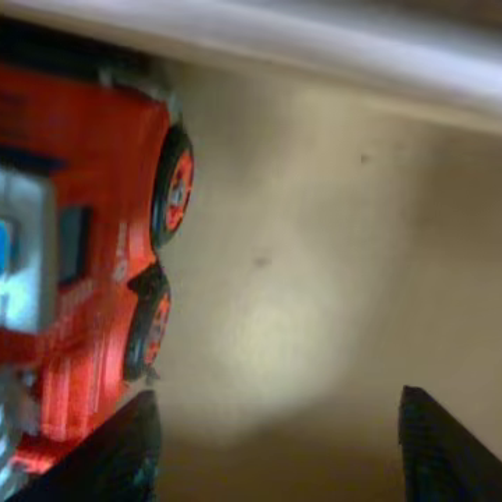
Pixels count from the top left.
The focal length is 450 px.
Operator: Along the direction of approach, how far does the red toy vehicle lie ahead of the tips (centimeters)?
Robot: 1.7 centimeters.
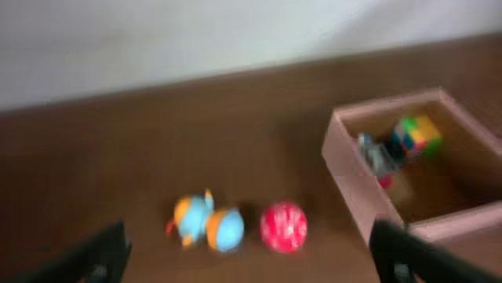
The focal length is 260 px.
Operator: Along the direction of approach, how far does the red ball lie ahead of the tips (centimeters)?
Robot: 18.0 centimeters.
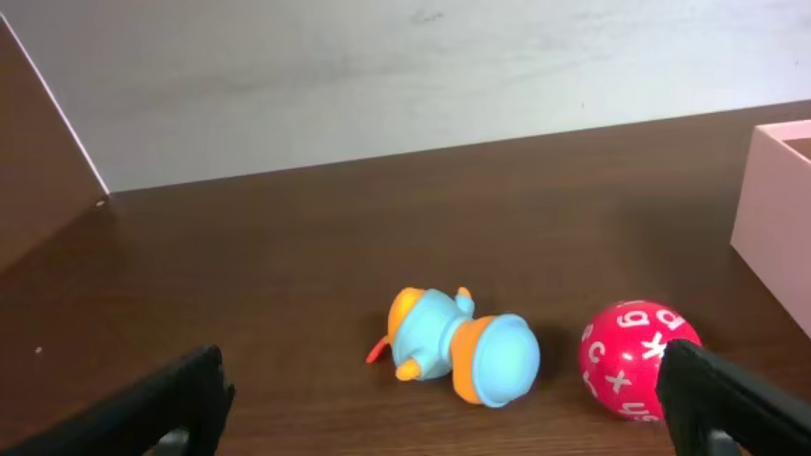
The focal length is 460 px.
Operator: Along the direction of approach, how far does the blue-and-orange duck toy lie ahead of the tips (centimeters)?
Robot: 14.4 centimeters.
